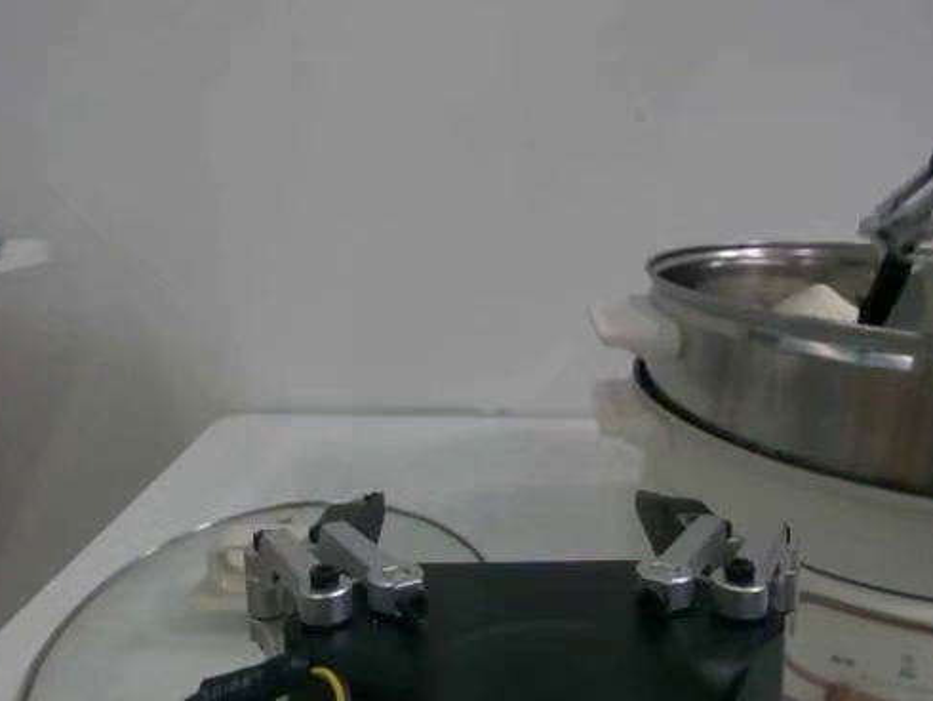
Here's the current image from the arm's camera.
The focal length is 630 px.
The physical width of the handle at (633, 324) comes out to 40 mm.
